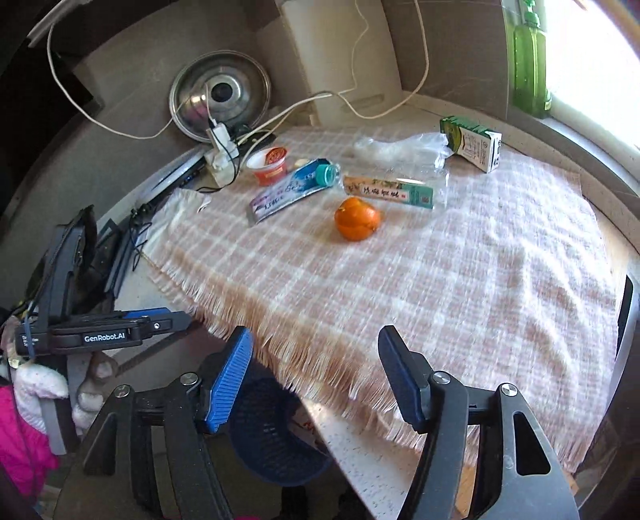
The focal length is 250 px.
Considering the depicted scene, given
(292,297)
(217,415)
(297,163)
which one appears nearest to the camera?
(217,415)

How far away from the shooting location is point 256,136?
575 millimetres

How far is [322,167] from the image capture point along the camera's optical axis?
0.333 meters

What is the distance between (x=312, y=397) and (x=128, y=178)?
0.788m

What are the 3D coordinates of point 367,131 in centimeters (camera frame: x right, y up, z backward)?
(10.7, 28.3, -45.6)

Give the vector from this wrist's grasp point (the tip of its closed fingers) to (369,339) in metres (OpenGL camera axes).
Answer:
(0.042, -0.024, -0.062)

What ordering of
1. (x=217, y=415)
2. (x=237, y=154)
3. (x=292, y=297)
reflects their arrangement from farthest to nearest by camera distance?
1. (x=237, y=154)
2. (x=292, y=297)
3. (x=217, y=415)

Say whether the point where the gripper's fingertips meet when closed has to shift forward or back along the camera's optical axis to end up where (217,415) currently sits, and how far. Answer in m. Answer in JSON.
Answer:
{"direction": "back", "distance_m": 0.064}

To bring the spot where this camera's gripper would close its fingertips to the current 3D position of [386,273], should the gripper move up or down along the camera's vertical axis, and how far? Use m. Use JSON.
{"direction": "up", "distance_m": 0.029}

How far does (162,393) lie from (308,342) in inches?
6.05

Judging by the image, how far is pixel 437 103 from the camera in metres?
0.464

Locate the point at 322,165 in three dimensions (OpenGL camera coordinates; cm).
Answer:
(0.8, 14.4, -33.5)

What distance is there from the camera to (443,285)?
20.4 centimetres

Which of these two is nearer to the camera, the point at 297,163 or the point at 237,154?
the point at 297,163

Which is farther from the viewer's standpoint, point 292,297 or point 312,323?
point 292,297

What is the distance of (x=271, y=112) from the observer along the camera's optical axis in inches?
25.22

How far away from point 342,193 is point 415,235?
133mm

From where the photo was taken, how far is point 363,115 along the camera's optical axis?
54.5 cm

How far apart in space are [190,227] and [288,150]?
0.255m

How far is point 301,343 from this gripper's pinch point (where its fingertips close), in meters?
0.094

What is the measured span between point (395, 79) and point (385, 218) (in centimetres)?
51.7

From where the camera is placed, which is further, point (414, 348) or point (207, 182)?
point (207, 182)

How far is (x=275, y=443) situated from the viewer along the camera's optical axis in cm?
49.2

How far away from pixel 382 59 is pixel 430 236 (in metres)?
0.543

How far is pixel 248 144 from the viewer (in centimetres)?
57.0

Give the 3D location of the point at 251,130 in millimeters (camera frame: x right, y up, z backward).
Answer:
(-185, 379, -601)

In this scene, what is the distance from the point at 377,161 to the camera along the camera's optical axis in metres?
0.335
